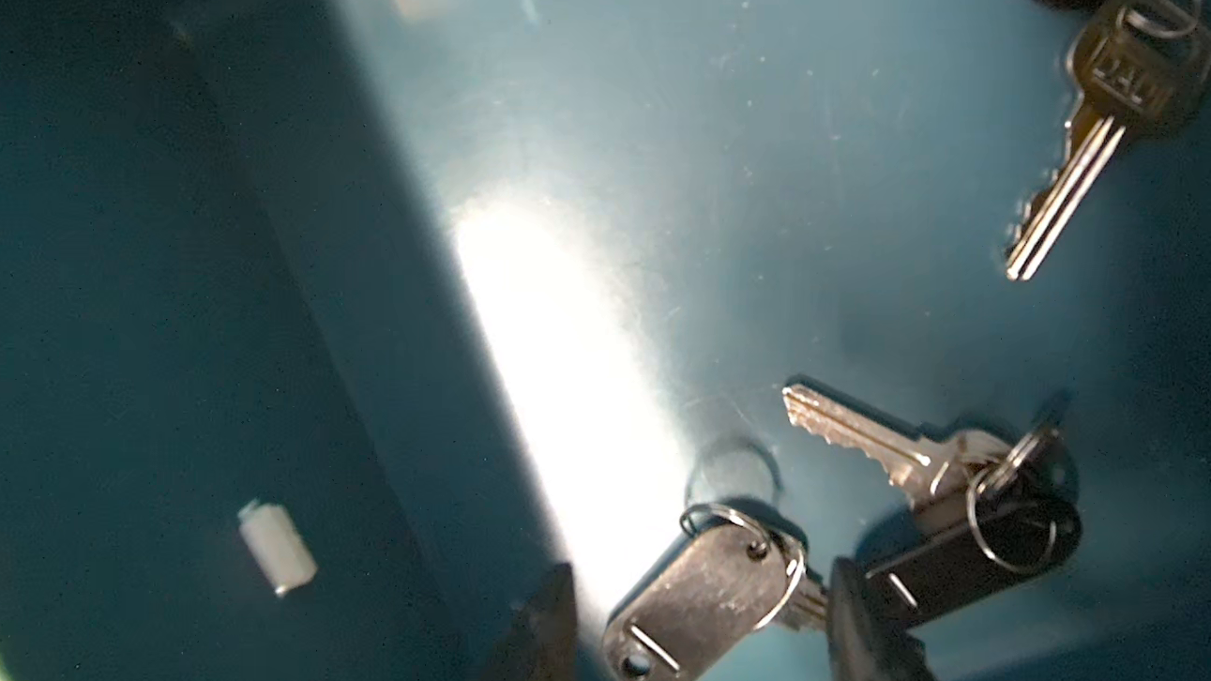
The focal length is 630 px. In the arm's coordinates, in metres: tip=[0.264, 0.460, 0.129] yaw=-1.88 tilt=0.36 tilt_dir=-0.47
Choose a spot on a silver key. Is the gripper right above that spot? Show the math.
Silver key: pixel (860, 435)
Spot straight below the gripper: (677, 498)
Gap right in the image ≈ 0.037 m
Gap up in the image ≈ 0.014 m
Image right, in the arm's axes = (cos(yaw), sin(yaw)) = (cos(-1.88), sin(-1.88)) = (-0.304, -0.953)
Image up, in the arm's axes = (-sin(yaw), cos(yaw)) = (0.953, -0.304)
Move = gap right · image right + gap up · image up = 0.037 · (-0.304, -0.953) + 0.014 · (0.953, -0.304) = (0.002, -0.040) m
Target = tip + move = (0.264, 0.460) + (0.002, -0.040) = (0.266, 0.420) m
Distance to move = √(0.002² + (-0.040)²) = 0.040 m
Lined up (within 0.02 m)? 0.040 ≥ 0.02, so no
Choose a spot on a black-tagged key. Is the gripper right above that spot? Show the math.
Black-tagged key: pixel (689, 611)
Spot straight below the gripper: (677, 498)
Gap right in the image ≈ 0.003 m
Gap up in the image ≈ -0.024 m
Image right, in the arm's axes = (cos(yaw), sin(yaw)) = (cos(-1.88), sin(-1.88)) = (-0.304, -0.953)
Image up, in the arm's axes = (-sin(yaw), cos(yaw)) = (0.953, -0.304)
Move = gap right · image right + gap up · image up = 0.003 · (-0.304, -0.953) + (-0.024) · (0.953, -0.304) = (-0.024, 0.004) m
Target = tip + move = (0.264, 0.460) + (-0.024, 0.004) = (0.240, 0.464) m
Distance to move = √((-0.024)² + 0.004²) = 0.024 m
Lined up (within 0.02 m)? 0.024 ≥ 0.02, so no
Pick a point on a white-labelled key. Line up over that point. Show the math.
White-labelled key: pixel (1141, 76)
Spot straight below the gripper: (677, 498)
Gap right in the image ≈ 0.081 m
Gap up in the image ≈ 0.079 m
Image right, in the arm's axes = (cos(yaw), sin(yaw)) = (cos(-1.88), sin(-1.88)) = (-0.304, -0.953)
Image up, in the arm's axes = (-sin(yaw), cos(yaw)) = (0.953, -0.304)
Move = gap right · image right + gap up · image up = 0.081 · (-0.304, -0.953) + 0.079 · (0.953, -0.304) = (0.051, -0.101) m
Target = tip + move = (0.264, 0.460) + (0.051, -0.101) = (0.315, 0.359) m
Distance to move = √(0.051² + (-0.101)²) = 0.113 m
Lined up to begin with (within 0.02 m)? 0.113 ≥ 0.02, so no
